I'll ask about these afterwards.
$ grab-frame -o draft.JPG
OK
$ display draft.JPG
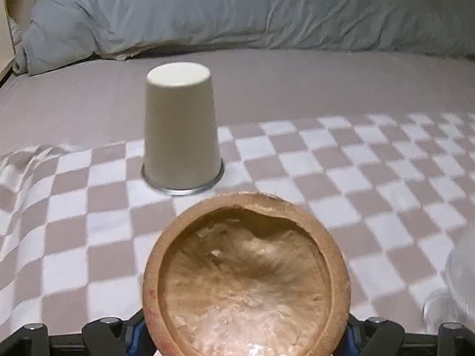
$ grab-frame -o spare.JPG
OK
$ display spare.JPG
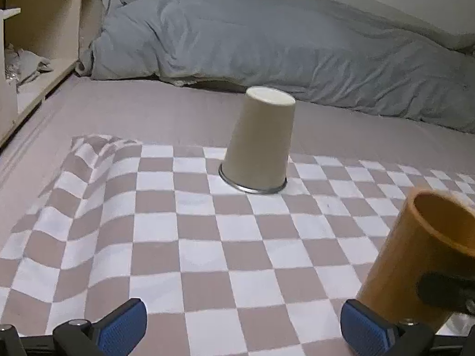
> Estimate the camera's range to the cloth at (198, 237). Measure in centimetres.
31.0
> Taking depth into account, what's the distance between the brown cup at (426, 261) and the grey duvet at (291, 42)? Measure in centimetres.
96.4
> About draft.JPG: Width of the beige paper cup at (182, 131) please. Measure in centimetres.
6.7
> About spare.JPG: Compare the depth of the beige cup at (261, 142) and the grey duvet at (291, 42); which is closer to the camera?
beige cup
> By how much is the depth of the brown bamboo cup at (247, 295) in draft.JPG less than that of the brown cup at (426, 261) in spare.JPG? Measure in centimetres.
6.0
